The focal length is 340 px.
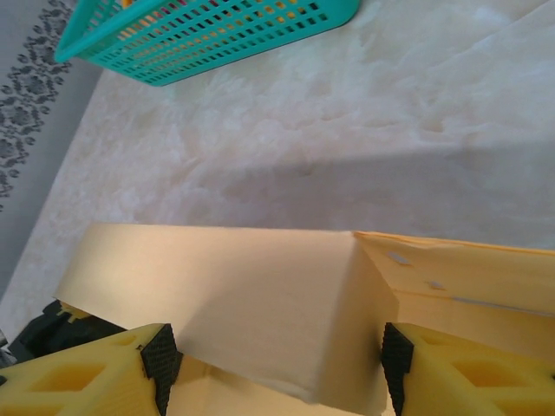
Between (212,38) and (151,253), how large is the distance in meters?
0.244

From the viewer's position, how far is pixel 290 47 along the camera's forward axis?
11.95 inches

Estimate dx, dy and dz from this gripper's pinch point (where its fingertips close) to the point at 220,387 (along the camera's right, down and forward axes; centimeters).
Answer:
(-3.7, 7.6, 12.0)

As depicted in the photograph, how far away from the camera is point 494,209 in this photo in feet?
0.539

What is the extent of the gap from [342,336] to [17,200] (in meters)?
0.639

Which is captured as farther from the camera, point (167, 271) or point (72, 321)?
point (72, 321)

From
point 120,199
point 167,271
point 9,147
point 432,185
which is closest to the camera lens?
point 167,271

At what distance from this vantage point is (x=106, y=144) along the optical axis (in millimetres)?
468

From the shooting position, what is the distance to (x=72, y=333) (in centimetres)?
15.5

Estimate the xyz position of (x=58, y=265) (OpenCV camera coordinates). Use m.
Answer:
(-0.273, 0.067, 0.422)

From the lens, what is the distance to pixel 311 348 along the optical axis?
75 millimetres

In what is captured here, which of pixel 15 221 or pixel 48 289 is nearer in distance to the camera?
pixel 48 289

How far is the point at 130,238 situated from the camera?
0.142 m

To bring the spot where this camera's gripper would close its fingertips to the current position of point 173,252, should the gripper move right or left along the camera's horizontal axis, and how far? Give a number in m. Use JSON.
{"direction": "left", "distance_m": 0.037}

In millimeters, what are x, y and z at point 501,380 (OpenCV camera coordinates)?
(45, 34, 67)

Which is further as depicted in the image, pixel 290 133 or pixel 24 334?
pixel 290 133

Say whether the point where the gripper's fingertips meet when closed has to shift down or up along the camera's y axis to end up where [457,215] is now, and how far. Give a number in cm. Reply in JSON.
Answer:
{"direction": "up", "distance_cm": 3.3}

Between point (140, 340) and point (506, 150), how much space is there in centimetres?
18.4

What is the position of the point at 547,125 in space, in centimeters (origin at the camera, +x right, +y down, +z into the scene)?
(13.1, -4.2, 16.4)

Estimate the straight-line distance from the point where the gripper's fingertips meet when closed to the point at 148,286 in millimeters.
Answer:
55

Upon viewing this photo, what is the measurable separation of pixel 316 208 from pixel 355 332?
0.146 m

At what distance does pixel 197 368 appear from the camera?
0.713 feet

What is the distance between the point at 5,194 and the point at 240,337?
0.616m

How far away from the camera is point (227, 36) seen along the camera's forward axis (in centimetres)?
29.9

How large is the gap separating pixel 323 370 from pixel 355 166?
164mm

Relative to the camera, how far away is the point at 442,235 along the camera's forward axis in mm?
174

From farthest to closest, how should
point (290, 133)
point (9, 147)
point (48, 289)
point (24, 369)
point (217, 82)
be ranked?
point (9, 147)
point (48, 289)
point (217, 82)
point (290, 133)
point (24, 369)
